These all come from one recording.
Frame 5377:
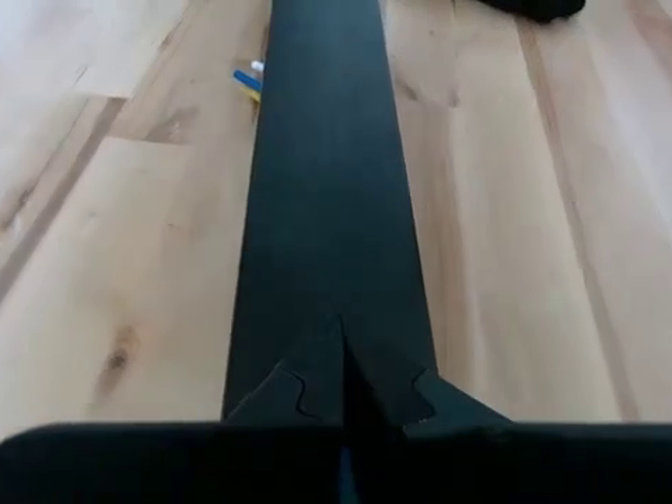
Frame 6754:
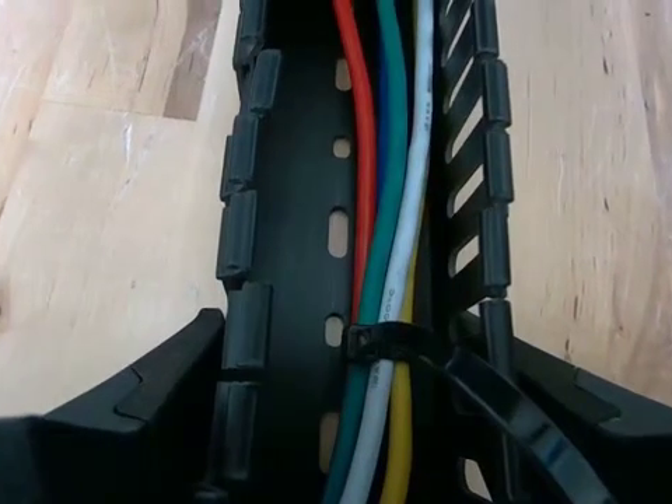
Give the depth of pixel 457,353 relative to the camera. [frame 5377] Roughly 6.6 in.
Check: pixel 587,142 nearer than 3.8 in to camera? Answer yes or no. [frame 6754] No.
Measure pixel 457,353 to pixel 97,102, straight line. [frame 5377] It comes to 8.5 in.
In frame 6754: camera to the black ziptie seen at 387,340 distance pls 3.6 in from the camera.
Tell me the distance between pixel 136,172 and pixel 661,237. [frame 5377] My estimate is 9.4 in.
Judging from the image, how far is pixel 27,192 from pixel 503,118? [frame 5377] approx 9.5 in
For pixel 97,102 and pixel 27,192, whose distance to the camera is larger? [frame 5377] I'd go with pixel 97,102.
